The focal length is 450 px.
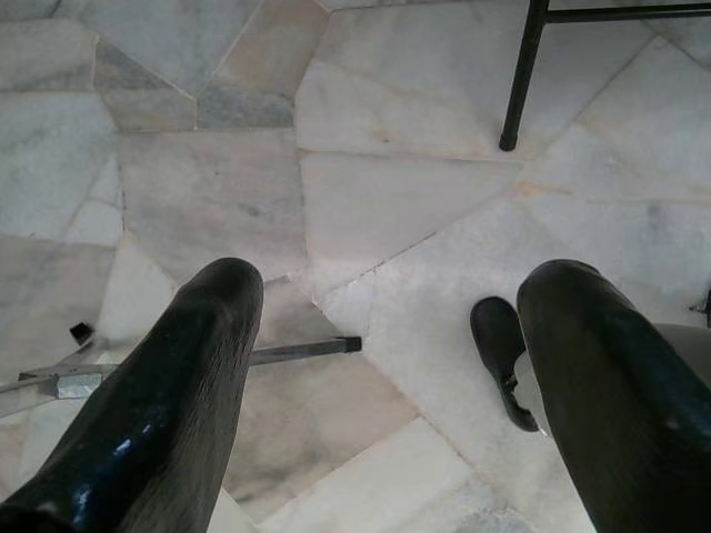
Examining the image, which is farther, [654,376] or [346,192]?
[346,192]

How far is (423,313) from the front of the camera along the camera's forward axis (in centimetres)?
64.2

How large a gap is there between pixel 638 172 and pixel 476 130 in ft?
0.747

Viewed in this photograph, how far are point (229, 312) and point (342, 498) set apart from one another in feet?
2.136

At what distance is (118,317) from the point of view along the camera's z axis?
27.66 inches

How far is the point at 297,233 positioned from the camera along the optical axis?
0.672 m

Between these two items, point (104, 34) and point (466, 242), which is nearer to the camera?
point (466, 242)

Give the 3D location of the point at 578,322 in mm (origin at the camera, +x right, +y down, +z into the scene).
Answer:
(38, 9, 78)

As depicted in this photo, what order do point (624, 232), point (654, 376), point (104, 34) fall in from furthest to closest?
point (104, 34), point (624, 232), point (654, 376)

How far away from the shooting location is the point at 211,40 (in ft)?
2.327

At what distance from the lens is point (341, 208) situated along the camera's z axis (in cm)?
66.6

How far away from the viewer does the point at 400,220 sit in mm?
654

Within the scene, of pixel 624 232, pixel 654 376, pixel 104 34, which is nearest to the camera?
pixel 654 376

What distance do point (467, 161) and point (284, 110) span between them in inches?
11.23

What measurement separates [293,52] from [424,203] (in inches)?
12.26

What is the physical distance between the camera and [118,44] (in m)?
0.735

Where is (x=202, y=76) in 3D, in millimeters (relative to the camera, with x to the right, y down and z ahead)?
(-248, -305, 708)

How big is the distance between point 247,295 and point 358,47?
0.676 metres

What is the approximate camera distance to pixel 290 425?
0.658m

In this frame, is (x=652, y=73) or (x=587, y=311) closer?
(x=587, y=311)

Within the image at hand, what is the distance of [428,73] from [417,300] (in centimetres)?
33.3

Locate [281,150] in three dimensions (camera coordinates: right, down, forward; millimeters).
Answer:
(-118, -179, 683)

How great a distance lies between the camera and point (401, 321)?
2.118 ft
